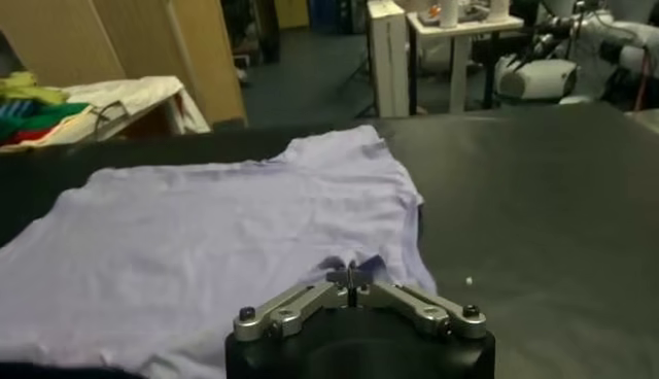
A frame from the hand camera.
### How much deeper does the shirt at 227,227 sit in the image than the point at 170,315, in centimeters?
10.8 centimeters

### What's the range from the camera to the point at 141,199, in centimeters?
51.5 centimeters

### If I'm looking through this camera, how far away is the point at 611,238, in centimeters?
33.2 centimeters

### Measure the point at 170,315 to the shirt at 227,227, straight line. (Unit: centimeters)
13.3 centimeters

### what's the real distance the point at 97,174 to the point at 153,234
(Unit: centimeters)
25.4 centimeters

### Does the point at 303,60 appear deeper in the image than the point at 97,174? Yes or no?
Yes

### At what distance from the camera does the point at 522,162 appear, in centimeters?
46.3 centimeters

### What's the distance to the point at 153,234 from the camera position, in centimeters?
43.8 centimeters

